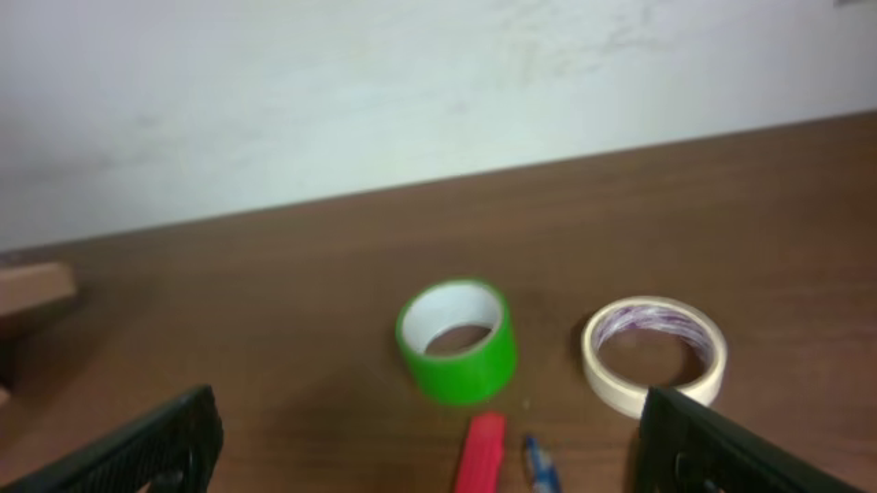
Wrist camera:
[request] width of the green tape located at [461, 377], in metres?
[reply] Around 0.081 metres
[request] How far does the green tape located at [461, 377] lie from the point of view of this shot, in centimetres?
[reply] Around 32.1 centimetres
